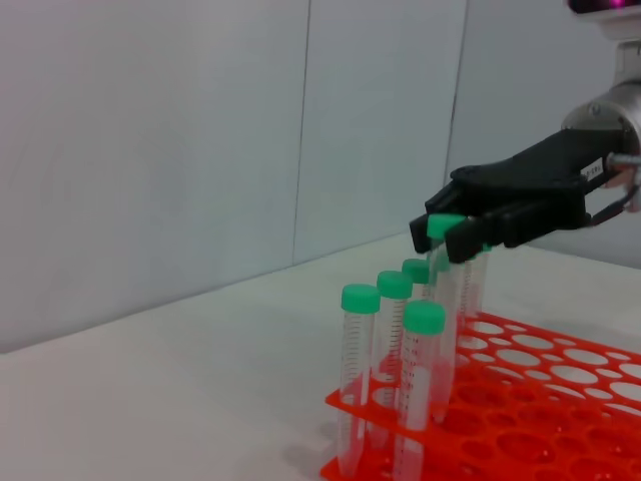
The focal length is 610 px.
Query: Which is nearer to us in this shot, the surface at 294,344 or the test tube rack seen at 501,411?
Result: test tube rack seen at 501,411
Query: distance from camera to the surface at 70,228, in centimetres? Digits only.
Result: 51.3
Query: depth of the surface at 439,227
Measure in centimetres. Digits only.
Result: 35.6
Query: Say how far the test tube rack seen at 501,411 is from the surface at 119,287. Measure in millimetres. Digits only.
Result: 363
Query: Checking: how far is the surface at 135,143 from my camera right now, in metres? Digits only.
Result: 0.540
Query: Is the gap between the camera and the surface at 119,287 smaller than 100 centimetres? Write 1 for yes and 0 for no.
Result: 1
